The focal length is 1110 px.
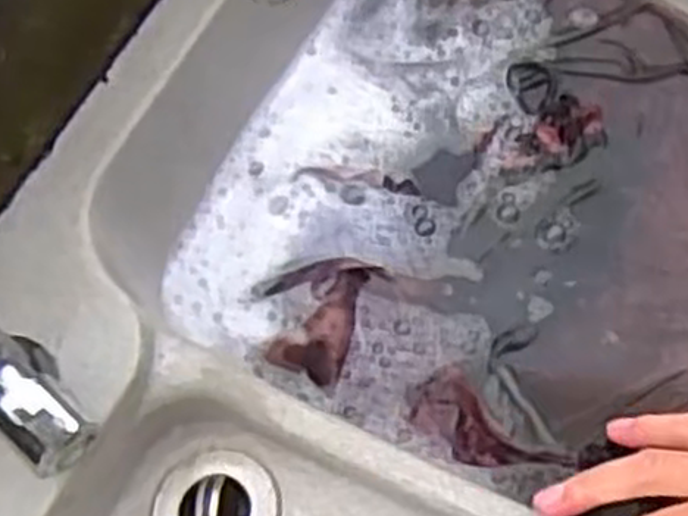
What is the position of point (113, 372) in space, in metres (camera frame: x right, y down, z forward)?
(-0.099, 0.050, 0.511)

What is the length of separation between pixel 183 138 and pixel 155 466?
20.2 centimetres

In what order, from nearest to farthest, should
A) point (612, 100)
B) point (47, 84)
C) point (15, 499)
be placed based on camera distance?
point (15, 499)
point (47, 84)
point (612, 100)

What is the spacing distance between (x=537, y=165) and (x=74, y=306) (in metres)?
0.283

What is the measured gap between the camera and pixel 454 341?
618 mm

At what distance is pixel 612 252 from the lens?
0.639 m

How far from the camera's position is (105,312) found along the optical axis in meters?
0.524

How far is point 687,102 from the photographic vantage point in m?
0.675

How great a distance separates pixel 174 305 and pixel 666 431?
293 millimetres

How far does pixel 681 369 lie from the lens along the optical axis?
592 mm

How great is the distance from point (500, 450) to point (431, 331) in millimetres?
82

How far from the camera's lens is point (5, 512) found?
1.619ft

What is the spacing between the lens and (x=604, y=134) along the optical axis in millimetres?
668

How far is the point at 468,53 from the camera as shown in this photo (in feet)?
2.281

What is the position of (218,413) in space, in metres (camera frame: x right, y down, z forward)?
(-0.059, 0.075, 0.556)

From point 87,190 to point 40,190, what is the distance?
0.92 inches

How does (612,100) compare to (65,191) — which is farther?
(612,100)

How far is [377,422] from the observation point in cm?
60.5

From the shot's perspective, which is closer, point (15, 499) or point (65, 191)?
point (15, 499)

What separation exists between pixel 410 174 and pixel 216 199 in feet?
0.374

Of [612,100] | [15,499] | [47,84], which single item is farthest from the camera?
[612,100]

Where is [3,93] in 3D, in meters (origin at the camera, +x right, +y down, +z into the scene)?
(-0.153, -0.075, 0.532)
